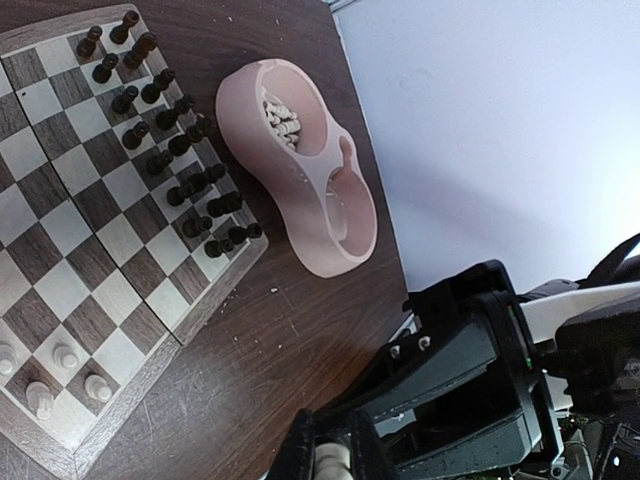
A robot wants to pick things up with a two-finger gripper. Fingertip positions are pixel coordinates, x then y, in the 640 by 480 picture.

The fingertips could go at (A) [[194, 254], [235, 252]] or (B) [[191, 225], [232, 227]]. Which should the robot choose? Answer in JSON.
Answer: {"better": "A", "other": "misses"}

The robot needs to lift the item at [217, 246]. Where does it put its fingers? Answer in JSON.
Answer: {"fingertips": [[206, 264], [222, 233]]}

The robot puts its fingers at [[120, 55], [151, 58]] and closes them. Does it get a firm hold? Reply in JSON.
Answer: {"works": true}

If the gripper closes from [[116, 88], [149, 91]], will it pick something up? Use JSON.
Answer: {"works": false, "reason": "misses"}

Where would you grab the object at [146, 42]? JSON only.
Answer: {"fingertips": [[123, 44], [148, 68]]}

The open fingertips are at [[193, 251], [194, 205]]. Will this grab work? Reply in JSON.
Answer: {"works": true}

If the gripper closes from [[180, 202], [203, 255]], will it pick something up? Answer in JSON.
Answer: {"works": false, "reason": "blocked"}

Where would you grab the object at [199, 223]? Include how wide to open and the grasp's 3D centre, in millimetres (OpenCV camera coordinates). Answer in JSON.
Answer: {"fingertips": [[190, 247], [195, 210]], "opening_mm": 32, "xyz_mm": [-112, -18, 262]}

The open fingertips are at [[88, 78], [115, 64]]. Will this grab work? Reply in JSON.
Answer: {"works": true}

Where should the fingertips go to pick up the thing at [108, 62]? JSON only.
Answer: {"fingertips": [[77, 74], [127, 73]]}

